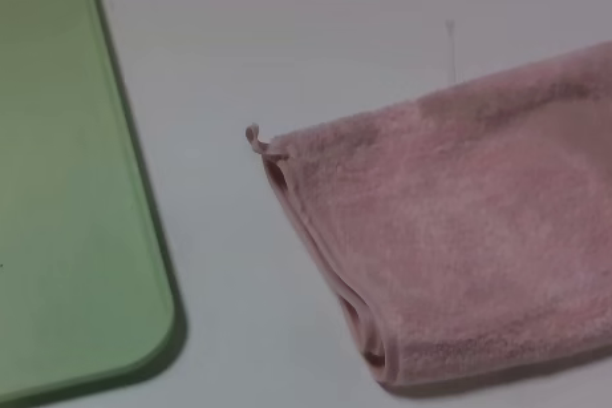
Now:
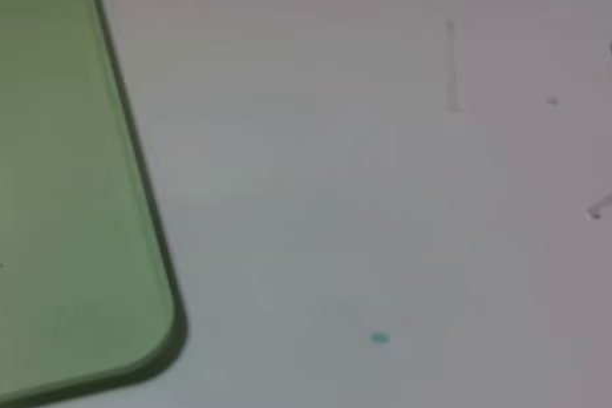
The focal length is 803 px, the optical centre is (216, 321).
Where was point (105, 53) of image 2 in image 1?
[105, 53]
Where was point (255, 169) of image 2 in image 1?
[255, 169]
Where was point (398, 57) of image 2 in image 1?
[399, 57]
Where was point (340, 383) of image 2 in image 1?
[339, 384]
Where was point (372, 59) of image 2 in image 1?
[372, 59]
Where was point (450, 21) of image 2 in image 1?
[451, 21]
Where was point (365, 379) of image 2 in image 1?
[365, 380]
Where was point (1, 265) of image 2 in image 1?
[1, 265]
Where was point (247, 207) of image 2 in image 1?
[247, 208]
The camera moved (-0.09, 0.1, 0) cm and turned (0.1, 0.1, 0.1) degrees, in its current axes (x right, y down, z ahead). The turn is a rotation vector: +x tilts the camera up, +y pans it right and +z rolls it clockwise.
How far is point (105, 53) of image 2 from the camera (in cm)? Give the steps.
Same point in image 1: (105, 53)
Lens distortion: small
Without the rotation = (105, 53) rotated by (-0.1, -0.1, -0.1) degrees = (103, 55)
Parallax in x = 103 - 105 = -2 px, too small to triangulate
Depth by eye ≈ 52.7 cm
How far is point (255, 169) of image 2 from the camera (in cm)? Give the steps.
Same point in image 1: (255, 169)
Lens distortion: small
Without the rotation = (255, 169) rotated by (-0.1, -0.1, -0.1) degrees = (253, 170)
Parallax in x = 253 - 255 = -2 px, too small to triangulate
Depth by eye ≈ 47.5 cm
